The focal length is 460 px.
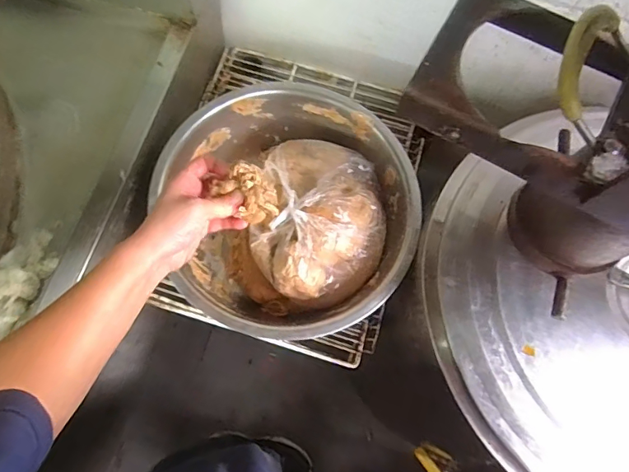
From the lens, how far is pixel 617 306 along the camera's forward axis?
57.8cm

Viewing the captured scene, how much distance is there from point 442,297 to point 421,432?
0.768 meters

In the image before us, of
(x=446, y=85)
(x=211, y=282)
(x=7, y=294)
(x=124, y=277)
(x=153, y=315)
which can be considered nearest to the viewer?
(x=446, y=85)

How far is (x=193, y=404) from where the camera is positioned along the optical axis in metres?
1.258

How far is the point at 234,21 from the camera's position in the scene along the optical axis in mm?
799

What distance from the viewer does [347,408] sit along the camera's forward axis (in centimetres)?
128.9

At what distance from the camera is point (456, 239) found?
1.970ft

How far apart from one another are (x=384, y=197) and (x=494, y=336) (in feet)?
0.860

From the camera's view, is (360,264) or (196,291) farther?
(360,264)

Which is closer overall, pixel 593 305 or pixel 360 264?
pixel 593 305

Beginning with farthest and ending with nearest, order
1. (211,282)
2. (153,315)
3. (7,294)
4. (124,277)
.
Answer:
(153,315) → (211,282) → (7,294) → (124,277)

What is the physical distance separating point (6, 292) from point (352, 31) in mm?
645

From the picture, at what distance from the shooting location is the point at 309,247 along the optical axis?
0.632m

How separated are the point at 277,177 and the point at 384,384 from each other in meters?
0.806

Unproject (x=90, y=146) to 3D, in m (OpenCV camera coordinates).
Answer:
(-0.337, -0.135, 0.663)

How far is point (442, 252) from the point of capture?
0.597m

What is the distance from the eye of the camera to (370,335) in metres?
0.739

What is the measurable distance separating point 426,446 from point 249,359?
20.61 inches

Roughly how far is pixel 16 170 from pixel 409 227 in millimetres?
558

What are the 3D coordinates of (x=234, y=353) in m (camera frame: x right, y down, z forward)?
(-0.229, 0.329, 1.313)

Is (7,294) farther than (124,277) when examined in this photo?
Yes

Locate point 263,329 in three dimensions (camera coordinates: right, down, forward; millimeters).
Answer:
(-67, 121, 608)

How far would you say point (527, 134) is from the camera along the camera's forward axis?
651 mm
